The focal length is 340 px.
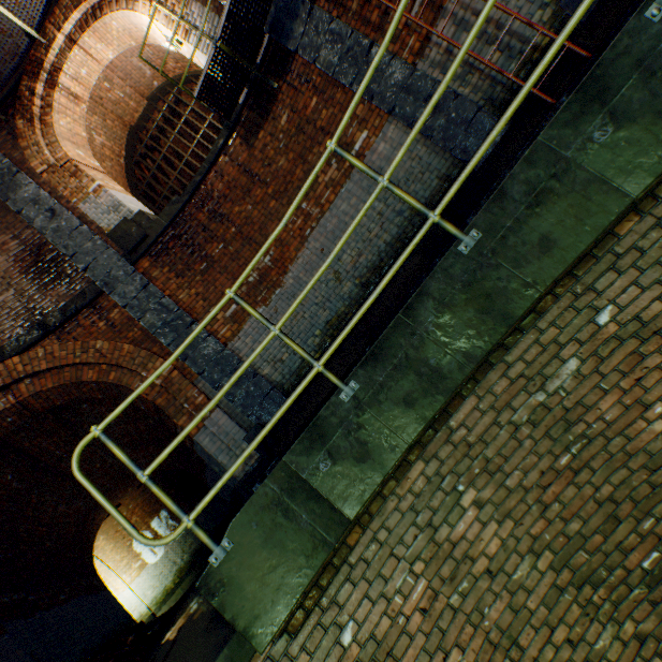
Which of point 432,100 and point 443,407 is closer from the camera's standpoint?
point 432,100

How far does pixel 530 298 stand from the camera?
2421 mm

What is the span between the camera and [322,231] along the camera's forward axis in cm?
629

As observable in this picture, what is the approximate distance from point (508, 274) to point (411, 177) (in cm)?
389

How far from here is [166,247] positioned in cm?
675

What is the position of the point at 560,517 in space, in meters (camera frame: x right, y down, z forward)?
(1.84, 1.49, 2.77)

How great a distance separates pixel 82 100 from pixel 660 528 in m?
12.1

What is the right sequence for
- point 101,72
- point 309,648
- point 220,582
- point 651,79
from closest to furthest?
point 651,79
point 220,582
point 309,648
point 101,72

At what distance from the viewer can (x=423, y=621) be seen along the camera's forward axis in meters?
2.67

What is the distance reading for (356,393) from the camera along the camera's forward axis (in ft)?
8.88

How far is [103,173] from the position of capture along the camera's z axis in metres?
7.99

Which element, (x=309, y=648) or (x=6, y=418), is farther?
(x=6, y=418)

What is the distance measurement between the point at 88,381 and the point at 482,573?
253 inches

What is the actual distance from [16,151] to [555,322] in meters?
10.4

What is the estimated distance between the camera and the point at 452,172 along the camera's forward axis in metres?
5.44

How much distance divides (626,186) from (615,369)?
4.41ft

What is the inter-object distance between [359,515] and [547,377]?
190 centimetres

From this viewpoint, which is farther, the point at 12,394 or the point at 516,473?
the point at 12,394

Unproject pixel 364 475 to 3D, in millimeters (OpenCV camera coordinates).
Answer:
(252, 1102, 2621)

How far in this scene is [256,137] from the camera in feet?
21.0

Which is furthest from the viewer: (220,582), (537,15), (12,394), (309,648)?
(12,394)

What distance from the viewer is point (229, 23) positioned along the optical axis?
5168 millimetres

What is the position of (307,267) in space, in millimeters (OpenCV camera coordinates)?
(-441, -1178, 6374)
